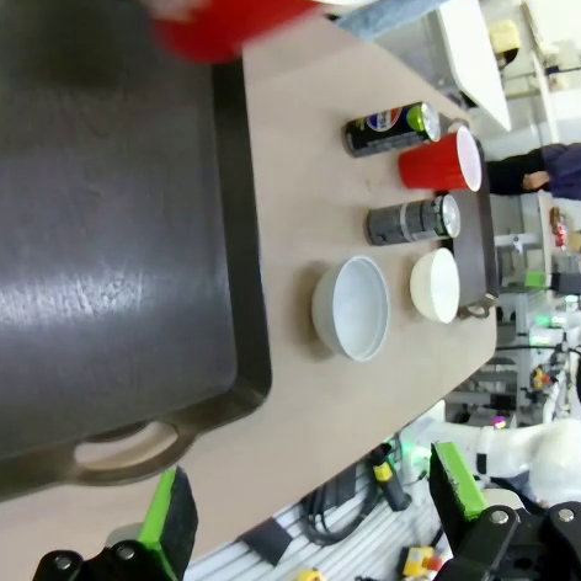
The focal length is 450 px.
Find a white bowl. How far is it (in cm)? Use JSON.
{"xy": [351, 294], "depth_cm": 51.1}
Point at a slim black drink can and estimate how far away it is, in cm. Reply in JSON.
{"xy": [406, 126], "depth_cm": 46.4}
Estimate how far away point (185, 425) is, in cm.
35.1
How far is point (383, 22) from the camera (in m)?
0.54
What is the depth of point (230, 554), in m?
0.62
